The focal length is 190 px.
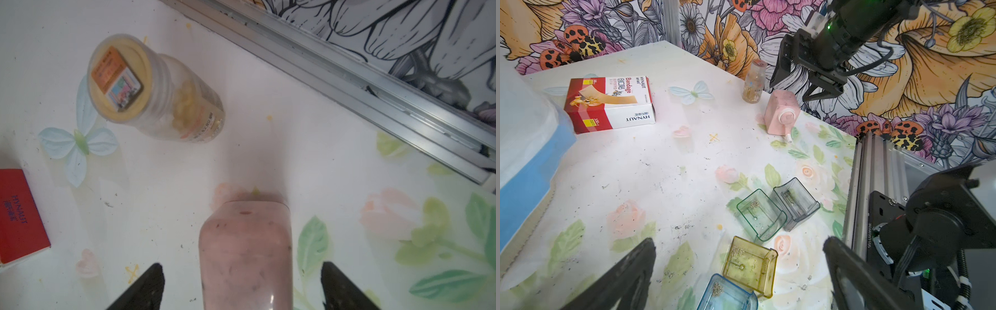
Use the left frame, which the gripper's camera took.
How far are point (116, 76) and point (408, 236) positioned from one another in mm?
228

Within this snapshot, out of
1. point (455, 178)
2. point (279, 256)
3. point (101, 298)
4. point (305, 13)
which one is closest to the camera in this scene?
point (279, 256)

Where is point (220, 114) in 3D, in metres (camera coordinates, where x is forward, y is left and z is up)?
(0.164, 0.024, 0.032)

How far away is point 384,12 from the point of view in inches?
5.71

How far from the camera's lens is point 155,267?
0.083 metres

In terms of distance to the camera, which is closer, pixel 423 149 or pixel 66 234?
pixel 423 149

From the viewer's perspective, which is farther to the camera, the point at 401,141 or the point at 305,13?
the point at 305,13

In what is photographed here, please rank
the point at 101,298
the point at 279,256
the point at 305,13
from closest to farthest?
1. the point at 279,256
2. the point at 305,13
3. the point at 101,298

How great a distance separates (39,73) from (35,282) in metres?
0.258

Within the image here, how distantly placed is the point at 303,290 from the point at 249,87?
183 millimetres

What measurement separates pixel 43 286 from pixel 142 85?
0.329m

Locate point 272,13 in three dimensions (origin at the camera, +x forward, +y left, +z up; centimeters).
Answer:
(21.4, -2.7, 14.6)

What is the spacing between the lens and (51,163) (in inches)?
8.86

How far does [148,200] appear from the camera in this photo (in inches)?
7.87

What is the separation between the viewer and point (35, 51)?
227 millimetres

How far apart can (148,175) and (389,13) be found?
248 millimetres

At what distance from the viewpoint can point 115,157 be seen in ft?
0.679

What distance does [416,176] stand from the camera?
0.504ft

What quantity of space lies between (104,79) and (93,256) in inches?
8.92

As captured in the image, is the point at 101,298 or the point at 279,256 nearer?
the point at 279,256

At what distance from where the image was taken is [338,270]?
8.3 centimetres

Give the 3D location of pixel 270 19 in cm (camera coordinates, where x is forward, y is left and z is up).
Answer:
(20.7, -2.3, 13.4)

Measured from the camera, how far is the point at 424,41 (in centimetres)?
14.8
